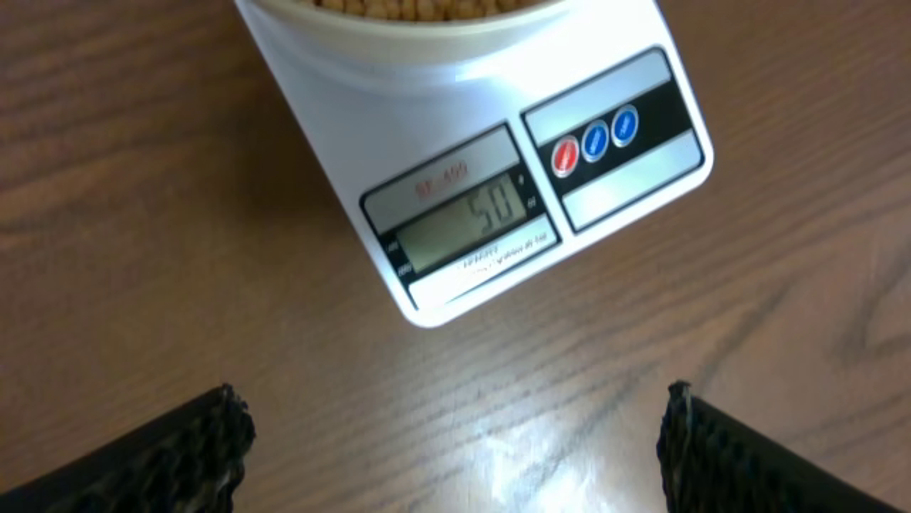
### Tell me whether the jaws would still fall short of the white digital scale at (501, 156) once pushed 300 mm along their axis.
No.

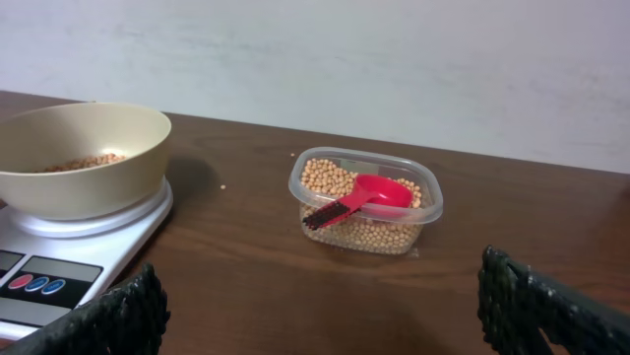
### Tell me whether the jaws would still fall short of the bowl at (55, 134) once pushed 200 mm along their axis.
Yes.

